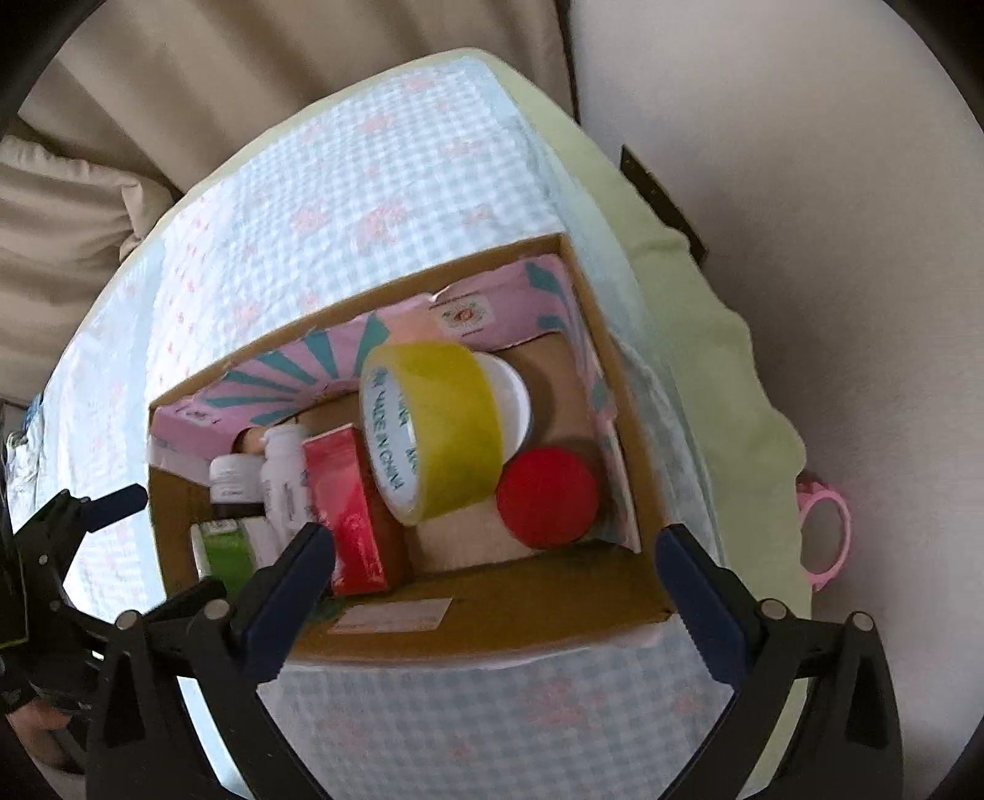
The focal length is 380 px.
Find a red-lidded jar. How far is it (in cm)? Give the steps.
Position in the image: (548, 497)
Opposite edges: (497, 508), (600, 487)
Apparent size = √((600 - 497)² + (508 - 487)²) = 105 px
Actual size ≈ 5.5 cm
Distance = focal length × actual size / apparent size = 380 × 5.5 / 105 = 19.9 cm
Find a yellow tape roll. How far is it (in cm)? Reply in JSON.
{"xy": [440, 425], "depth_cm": 16.1}
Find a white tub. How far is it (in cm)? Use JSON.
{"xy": [511, 400], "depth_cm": 18.7}
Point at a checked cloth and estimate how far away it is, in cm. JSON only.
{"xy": [369, 179], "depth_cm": 30.9}
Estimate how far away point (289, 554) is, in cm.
8.3
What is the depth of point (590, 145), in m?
0.302
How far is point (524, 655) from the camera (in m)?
0.120
